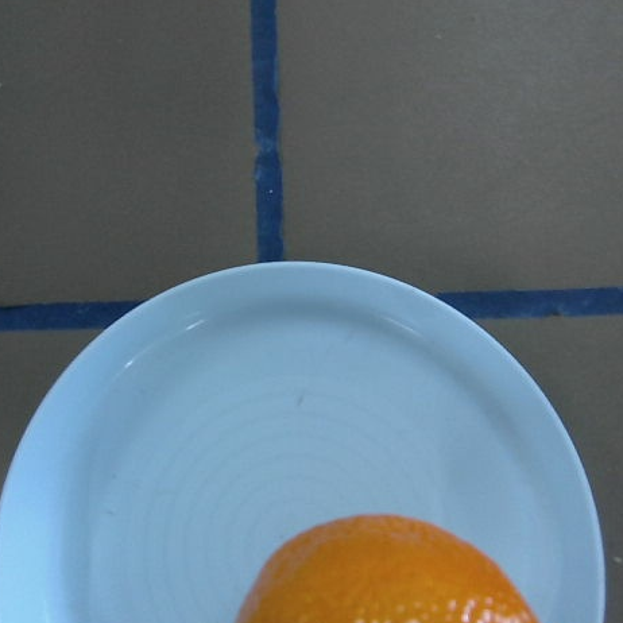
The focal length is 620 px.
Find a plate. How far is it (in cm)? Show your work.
Position in the image: (267, 401)
Opposite edges: (16, 452), (575, 452)
Apparent size = 575 - 16 = 559 px
Physical size ≈ 17.8 cm
Distance from the camera = focal length · physical size / apparent size = 620 · 17.8 / 559 = 19.7 cm
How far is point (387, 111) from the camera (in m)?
0.231
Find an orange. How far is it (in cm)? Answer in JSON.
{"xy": [367, 579], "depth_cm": 15.1}
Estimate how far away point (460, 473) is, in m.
0.208
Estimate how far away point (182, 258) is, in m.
0.228
